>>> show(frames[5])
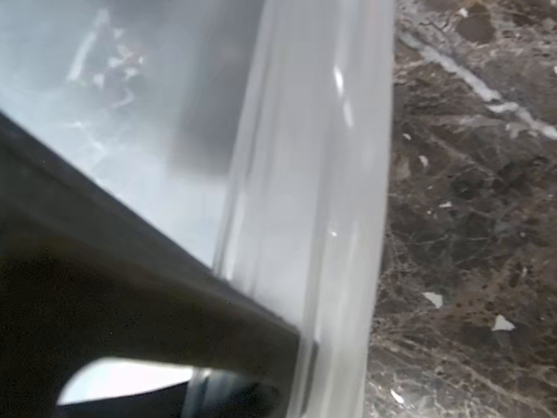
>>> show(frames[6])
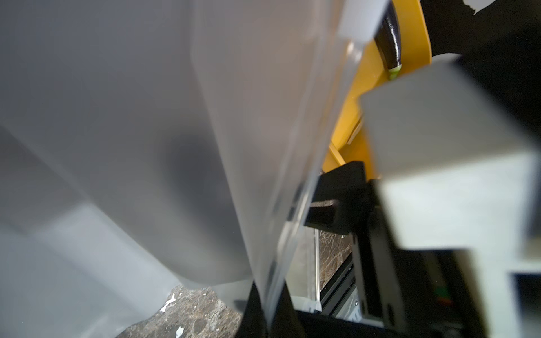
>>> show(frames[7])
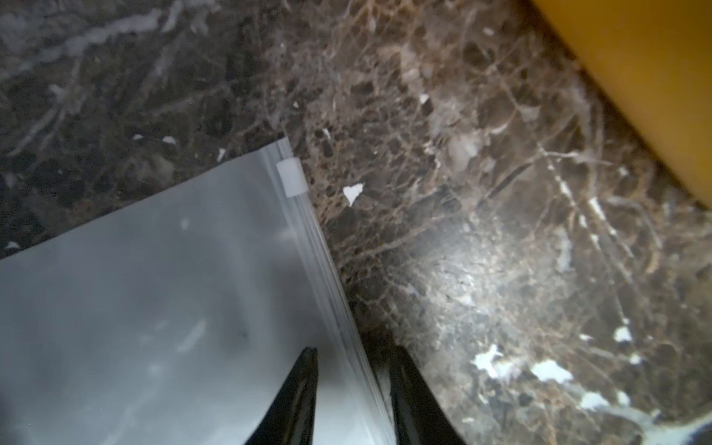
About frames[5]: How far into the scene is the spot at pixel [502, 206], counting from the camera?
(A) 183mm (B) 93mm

(A)

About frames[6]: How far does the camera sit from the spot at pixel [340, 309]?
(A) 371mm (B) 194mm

(A)

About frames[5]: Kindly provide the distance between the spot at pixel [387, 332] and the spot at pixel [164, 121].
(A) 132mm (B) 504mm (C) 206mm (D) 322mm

(A)

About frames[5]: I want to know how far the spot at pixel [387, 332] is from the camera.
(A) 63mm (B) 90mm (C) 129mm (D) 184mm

(D)

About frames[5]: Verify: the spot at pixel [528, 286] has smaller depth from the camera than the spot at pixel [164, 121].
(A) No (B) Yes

(B)

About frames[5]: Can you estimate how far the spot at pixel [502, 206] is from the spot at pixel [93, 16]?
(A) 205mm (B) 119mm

(A)

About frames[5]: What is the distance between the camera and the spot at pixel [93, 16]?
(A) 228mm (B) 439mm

(A)

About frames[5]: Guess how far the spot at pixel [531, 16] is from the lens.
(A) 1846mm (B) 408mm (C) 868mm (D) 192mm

(D)

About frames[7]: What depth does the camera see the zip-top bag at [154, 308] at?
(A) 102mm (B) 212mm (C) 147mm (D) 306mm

(A)

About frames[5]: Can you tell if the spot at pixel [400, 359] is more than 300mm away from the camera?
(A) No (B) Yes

(A)

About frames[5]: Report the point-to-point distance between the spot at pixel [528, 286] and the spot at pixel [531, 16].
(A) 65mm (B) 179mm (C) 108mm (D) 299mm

(C)

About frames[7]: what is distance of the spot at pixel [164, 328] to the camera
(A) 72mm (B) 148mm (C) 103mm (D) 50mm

(C)

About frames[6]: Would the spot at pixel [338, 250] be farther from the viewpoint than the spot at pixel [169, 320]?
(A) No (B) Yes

(B)

